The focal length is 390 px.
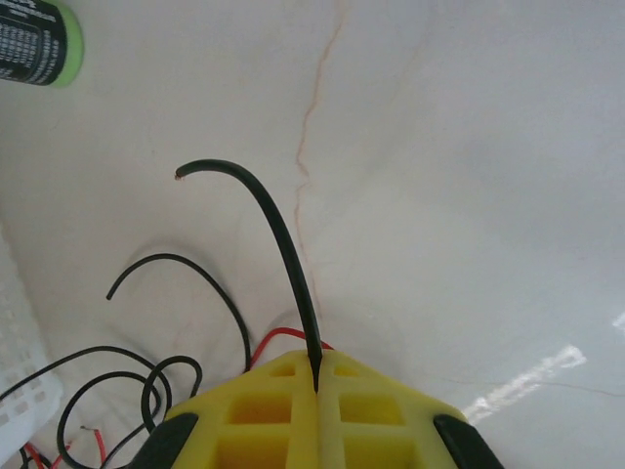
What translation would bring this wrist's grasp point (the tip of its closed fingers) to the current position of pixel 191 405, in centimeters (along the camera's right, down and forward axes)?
(-2.2, -0.3, -2.6)

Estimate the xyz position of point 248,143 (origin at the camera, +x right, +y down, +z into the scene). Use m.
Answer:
(-0.031, -0.046, 0.192)

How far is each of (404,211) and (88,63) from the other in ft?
0.67

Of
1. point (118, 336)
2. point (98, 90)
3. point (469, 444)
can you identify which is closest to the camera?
point (469, 444)

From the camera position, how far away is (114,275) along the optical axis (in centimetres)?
24.7

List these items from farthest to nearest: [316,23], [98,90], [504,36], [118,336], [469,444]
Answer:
[118,336] > [98,90] > [316,23] > [504,36] > [469,444]

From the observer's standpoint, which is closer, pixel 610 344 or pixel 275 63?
pixel 610 344

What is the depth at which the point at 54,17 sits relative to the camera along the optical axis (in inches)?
8.22

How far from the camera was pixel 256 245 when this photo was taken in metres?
0.20

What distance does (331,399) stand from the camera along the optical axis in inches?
2.74

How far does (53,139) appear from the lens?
24.9 centimetres

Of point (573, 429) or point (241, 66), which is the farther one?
point (241, 66)

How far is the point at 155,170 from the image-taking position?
0.22 metres

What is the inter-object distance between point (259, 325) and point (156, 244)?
0.08 meters

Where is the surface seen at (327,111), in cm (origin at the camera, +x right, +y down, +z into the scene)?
(0.8, -5.6, 17.4)

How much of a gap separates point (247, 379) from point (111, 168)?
0.664 ft

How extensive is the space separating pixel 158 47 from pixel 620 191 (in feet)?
0.73

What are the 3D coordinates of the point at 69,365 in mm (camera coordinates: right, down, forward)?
(-179, 98, 282)

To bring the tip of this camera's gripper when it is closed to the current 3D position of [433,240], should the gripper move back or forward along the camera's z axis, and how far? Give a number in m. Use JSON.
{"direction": "forward", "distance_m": 0.071}

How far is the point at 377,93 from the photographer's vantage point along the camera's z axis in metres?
0.16

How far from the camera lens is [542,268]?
0.15 meters

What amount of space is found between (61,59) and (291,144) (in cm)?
14.8

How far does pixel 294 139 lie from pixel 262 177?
0.03 metres

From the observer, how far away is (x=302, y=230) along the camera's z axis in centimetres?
18.9

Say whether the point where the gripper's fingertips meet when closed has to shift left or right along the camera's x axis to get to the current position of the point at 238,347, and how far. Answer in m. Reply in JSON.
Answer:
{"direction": "left", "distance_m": 0.042}

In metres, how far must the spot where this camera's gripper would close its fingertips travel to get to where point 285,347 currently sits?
0.12

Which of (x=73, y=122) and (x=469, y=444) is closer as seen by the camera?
(x=469, y=444)
